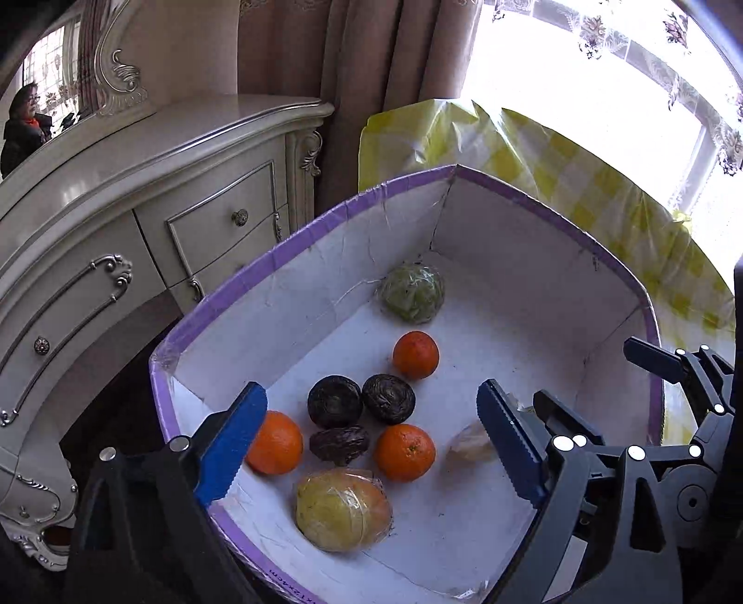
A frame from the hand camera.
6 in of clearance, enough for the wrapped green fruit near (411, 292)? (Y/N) Y
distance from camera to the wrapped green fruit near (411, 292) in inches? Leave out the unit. 10.1
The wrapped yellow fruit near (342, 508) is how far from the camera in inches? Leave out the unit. 5.2
